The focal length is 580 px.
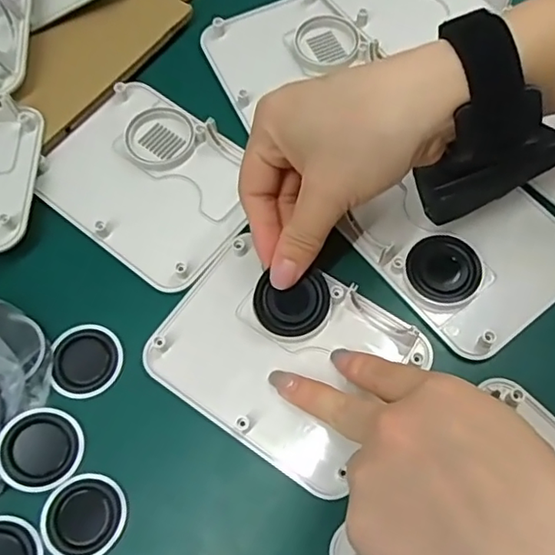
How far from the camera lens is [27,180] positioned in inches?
13.10

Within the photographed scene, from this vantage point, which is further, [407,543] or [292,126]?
[292,126]

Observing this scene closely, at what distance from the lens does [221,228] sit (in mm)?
329

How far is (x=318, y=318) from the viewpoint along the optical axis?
0.30 m

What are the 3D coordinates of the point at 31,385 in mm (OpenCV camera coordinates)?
(-123, 54, 292)

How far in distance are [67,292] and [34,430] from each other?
0.249 ft

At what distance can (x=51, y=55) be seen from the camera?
1.247 ft

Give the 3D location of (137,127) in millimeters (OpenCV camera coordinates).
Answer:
(-84, -89, 355)

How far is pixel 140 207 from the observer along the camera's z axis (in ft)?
1.11

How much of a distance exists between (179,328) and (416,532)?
162 mm

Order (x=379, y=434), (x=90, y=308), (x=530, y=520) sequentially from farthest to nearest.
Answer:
(x=90, y=308), (x=379, y=434), (x=530, y=520)

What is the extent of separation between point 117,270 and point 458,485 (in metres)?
0.21

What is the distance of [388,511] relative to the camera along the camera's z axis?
19.6 centimetres

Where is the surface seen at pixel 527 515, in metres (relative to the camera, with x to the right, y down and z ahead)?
(0.076, 0.072, 0.173)

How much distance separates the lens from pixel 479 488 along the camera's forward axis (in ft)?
0.60

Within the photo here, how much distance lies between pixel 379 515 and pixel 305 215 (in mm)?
134

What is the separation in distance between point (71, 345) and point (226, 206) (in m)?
0.11

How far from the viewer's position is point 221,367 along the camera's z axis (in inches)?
11.69

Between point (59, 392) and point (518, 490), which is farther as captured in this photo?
point (59, 392)

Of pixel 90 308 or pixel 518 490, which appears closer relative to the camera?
pixel 518 490

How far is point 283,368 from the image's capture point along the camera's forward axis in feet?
0.97

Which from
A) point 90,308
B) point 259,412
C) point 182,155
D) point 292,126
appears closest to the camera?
point 292,126
